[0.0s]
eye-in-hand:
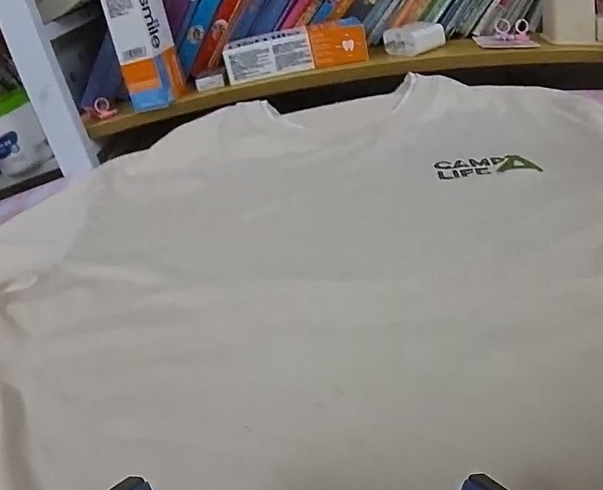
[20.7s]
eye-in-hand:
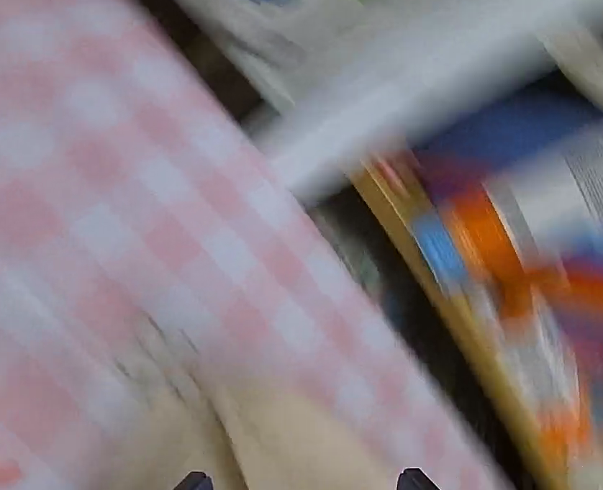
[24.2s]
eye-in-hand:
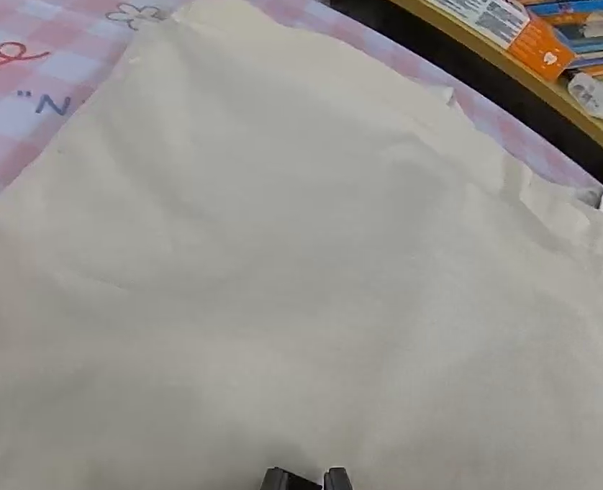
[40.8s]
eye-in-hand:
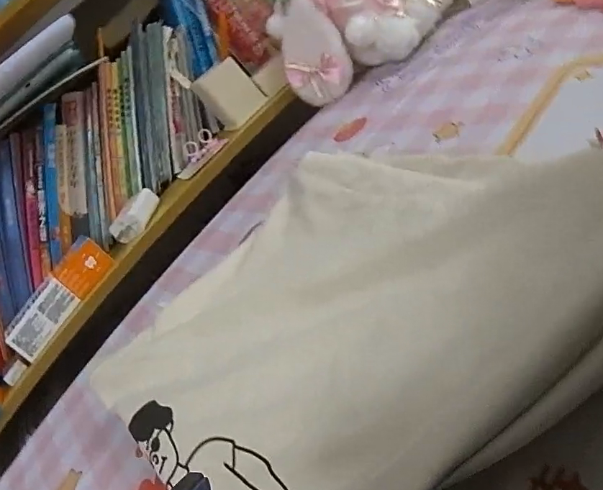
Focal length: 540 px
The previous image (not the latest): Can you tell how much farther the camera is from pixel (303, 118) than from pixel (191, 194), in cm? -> 7.2 centimeters
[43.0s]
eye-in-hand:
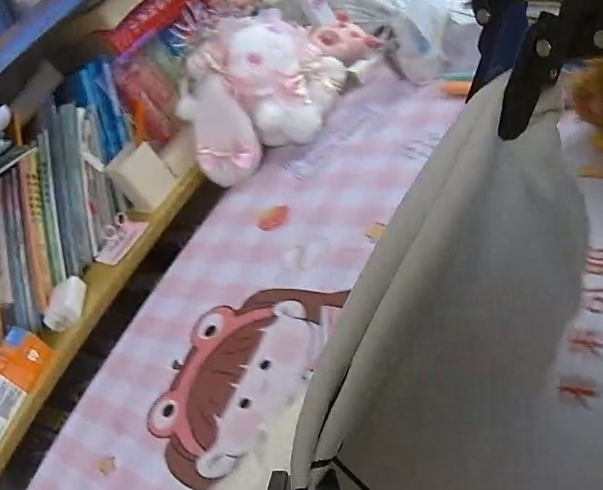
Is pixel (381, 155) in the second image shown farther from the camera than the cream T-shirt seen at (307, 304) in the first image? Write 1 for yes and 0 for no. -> 1
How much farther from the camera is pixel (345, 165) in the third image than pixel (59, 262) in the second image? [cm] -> 9.8 centimeters
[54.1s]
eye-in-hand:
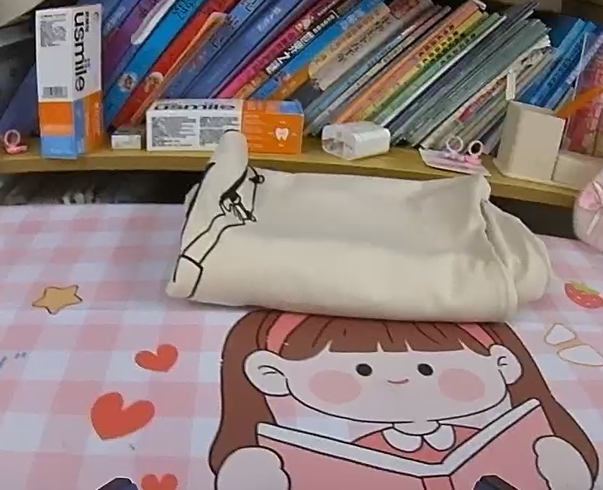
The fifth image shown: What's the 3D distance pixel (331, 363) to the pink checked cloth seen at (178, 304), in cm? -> 44.0 centimeters
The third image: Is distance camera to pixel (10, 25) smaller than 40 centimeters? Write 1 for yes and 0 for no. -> 1
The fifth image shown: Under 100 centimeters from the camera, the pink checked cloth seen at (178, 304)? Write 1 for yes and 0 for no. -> 1
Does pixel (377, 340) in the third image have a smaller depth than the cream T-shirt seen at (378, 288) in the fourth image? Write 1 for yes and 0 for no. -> 1
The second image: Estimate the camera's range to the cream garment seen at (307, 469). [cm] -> 23.0 centimeters
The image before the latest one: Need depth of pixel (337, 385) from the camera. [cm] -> 13.6 centimeters
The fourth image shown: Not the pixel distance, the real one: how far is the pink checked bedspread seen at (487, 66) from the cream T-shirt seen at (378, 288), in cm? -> 28.2 centimeters
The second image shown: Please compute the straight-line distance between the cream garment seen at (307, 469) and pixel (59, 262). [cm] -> 14.2 centimeters
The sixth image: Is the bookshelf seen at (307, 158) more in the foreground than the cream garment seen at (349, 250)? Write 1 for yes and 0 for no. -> 0
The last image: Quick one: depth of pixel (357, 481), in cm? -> 22.6 centimeters
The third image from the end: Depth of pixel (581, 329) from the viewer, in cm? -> 17.1 centimeters
